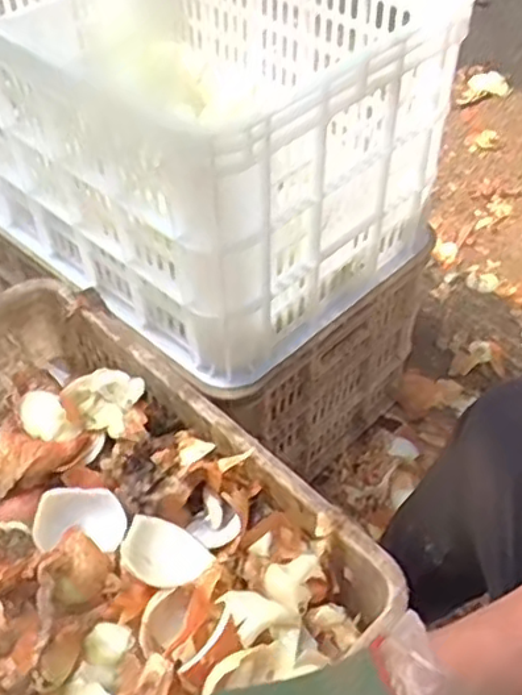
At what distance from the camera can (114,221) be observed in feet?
2.366

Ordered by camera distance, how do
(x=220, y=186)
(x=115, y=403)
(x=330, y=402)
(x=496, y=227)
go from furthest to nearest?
(x=496, y=227)
(x=330, y=402)
(x=115, y=403)
(x=220, y=186)

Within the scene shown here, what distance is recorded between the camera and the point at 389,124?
700 millimetres

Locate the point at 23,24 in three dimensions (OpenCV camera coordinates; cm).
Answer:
(-29.0, -39.4, 92.4)

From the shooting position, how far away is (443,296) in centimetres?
118.2

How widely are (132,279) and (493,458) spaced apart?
41.2 centimetres

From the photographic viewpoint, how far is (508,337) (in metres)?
1.110

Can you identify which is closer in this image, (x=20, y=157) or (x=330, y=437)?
(x=20, y=157)

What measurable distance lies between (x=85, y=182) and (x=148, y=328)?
0.167 metres

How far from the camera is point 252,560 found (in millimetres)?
652

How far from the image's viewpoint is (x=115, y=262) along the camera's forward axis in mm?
768

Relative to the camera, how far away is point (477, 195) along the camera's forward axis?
130.6 cm

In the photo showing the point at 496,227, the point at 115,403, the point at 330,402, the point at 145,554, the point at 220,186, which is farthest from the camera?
the point at 496,227

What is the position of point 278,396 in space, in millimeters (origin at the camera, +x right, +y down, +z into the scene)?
(19, 53, 822)

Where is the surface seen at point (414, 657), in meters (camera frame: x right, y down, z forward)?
(0.061, 0.123, 0.302)

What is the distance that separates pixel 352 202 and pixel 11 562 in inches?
18.22

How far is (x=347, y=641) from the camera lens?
614 millimetres

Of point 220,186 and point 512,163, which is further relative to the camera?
point 512,163

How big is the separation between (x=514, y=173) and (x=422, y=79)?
650 mm

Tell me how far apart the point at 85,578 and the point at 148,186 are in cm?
33.0

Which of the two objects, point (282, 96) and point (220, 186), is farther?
point (282, 96)

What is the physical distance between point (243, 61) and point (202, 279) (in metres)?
0.437

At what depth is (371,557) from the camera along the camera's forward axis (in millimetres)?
612
